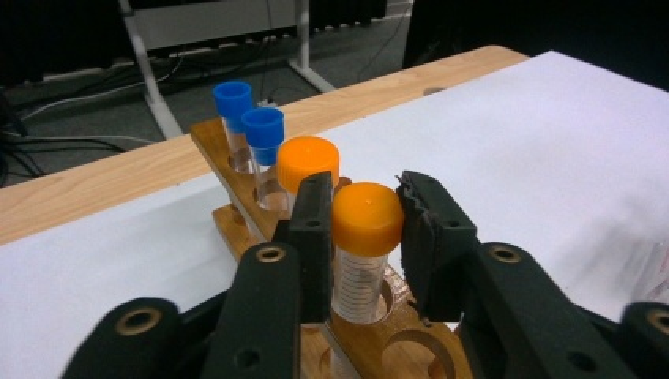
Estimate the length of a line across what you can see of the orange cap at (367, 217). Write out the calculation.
True size ≈ 2.1 cm
Edge pixels: (367, 182), (367, 256)
Size in pixels = 256 - 182 = 74 px
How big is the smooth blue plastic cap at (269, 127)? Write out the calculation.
True size ≈ 1.4 cm
Edge pixels: (245, 127), (283, 127)
Size in pixels = 283 - 245 = 38 px
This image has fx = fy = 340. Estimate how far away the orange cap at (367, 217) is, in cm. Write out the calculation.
Distance from the camera = focal length · true size / size in pixels = 340 · 2.1 / 74 = 9.6 cm
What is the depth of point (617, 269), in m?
0.24
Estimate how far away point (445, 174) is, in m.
0.31
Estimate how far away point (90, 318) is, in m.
0.20
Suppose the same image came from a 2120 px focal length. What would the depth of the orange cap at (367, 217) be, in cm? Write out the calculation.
Distance from the camera = focal length · true size / size in pixels = 2120 · 2.1 / 74 = 60.2 cm
